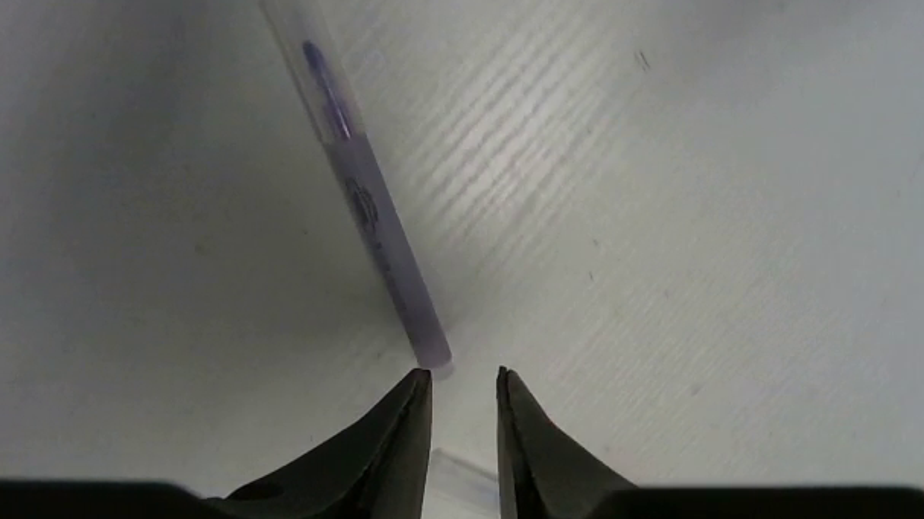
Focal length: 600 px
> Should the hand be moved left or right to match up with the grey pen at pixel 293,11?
Confirmed: left.
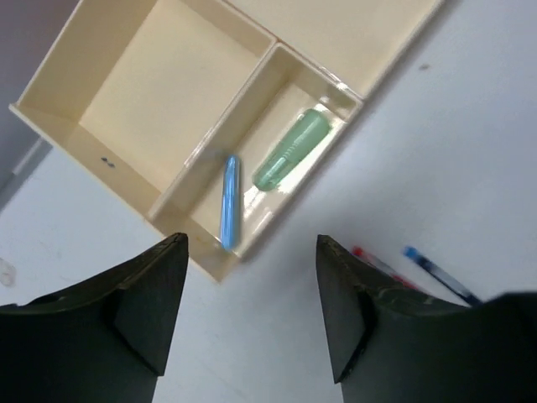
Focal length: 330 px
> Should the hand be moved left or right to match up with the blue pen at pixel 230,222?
Confirmed: left.
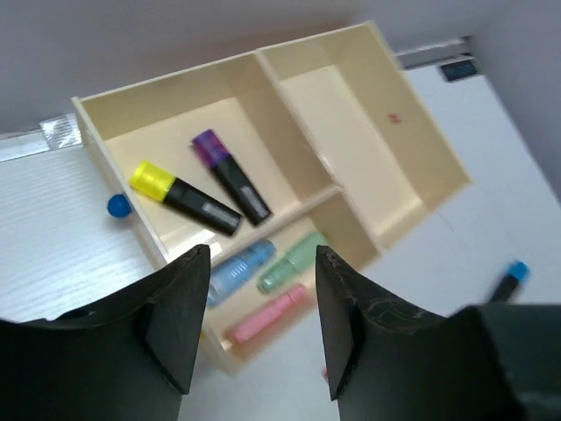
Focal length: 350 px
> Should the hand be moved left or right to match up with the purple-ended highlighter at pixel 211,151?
Confirmed: left.
